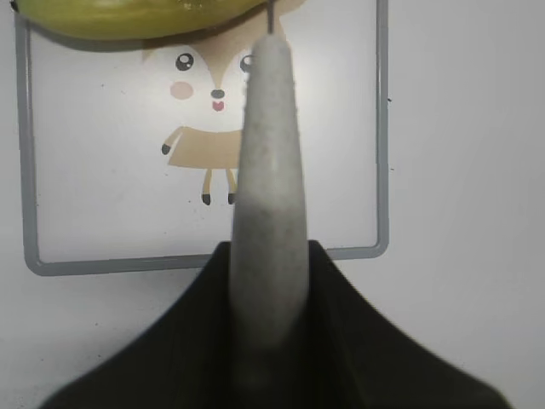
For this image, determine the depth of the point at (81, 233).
25 cm

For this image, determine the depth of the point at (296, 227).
9 cm

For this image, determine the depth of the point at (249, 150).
9 cm

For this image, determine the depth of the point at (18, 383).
26 cm

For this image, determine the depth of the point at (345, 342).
7 cm

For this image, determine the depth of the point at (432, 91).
27 cm

